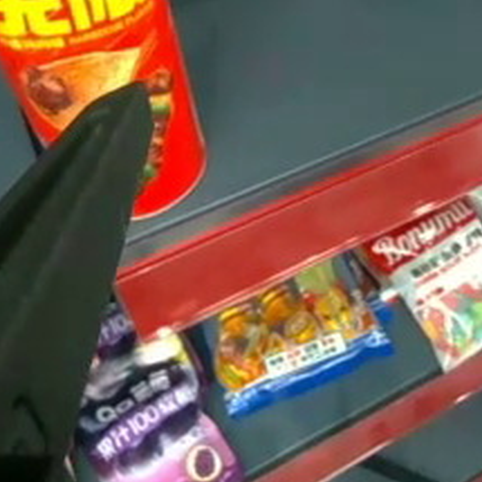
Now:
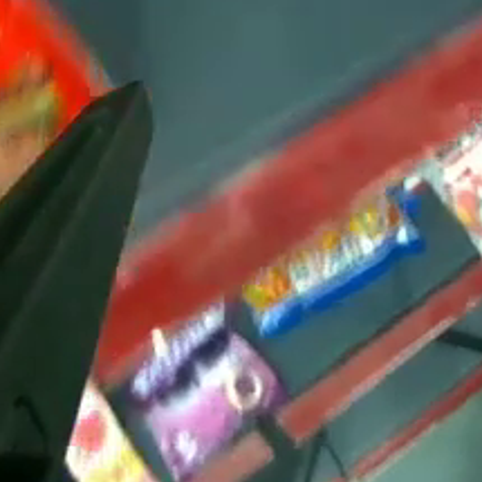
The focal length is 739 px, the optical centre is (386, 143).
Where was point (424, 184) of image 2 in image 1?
[399, 298]
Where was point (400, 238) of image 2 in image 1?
[371, 341]
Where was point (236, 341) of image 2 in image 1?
[203, 419]
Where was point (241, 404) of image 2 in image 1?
[197, 479]
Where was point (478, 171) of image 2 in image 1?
[449, 291]
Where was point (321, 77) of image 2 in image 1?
[348, 137]
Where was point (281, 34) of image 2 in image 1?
[321, 104]
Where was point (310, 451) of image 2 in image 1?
out of view
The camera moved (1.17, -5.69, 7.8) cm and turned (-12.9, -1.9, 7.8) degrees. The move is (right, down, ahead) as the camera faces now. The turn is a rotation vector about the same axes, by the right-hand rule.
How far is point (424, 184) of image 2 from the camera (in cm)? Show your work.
In image 1: (399, 298)
Lens distortion: small
With the camera's turn undone = (399, 298) rotated by (12.9, 1.9, -7.8) degrees = (432, 125)
Parallax in y = 125 - 184 = -59 px
Pixels from centre = 125 - 143 = -18 px
Depth = (focal length * move down - pixels from centre * move ahead) / parallax = (739 * (-5.69) - (-18) * 7.8) / (-59) = (-4204.91 - (-140.4)) / (-59) = -4064.51 / (-59) = 68.9 cm
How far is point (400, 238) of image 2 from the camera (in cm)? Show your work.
In image 1: (371, 341)
Lens distortion: small
With the camera's turn undone = (371, 341) rotated by (12.9, 1.9, -7.8) degrees = (411, 169)
Parallax in y = 169 - 238 = -69 px
Pixels from centre = 169 - 143 = 26 px
Depth = (focal length * move down - pixels from centre * move ahead) / parallax = (739 * (-5.69) - 26 * 7.8) / (-69) = (-4204.91 - 202.8) / (-69) = -4407.71 / (-69) = 63.9 cm
